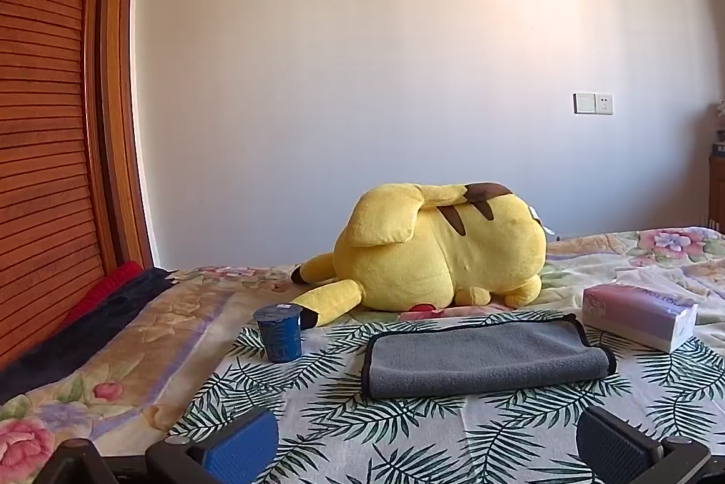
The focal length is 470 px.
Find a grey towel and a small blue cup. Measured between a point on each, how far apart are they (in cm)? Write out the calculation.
Grey towel: at (476, 360), depth: about 56.4 cm
Small blue cup: at (278, 323), depth: about 57.8 cm
Difference across the image: about 25.5 cm
Depth difference = 57.8 - 56.4 = 1.4 cm
Distance = sqrt(difference across the image^2 + depth difference^2) = sqrt(25.5^2 + 1.4^2) = 25.5 cm
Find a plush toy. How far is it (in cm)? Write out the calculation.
Pixel: (462, 244)
Edges: (412, 184), (422, 304)
Span in the image = sqrt((422 - 412)^2 + (304 - 184)^2) = 120 px
Real span: about 21.1 cm
Depth = focal length * real span / span in the image = 470 * 21.1 / 120 = 82.6 cm
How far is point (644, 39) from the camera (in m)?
1.571
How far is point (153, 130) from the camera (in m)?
1.615
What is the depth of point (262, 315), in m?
0.593
